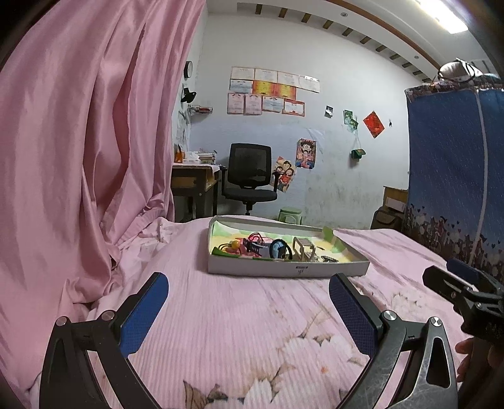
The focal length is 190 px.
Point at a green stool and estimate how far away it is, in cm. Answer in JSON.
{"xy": [289, 215], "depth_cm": 207.5}
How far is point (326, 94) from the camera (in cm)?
196.9
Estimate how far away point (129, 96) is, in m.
0.382
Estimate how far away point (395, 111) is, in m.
2.044
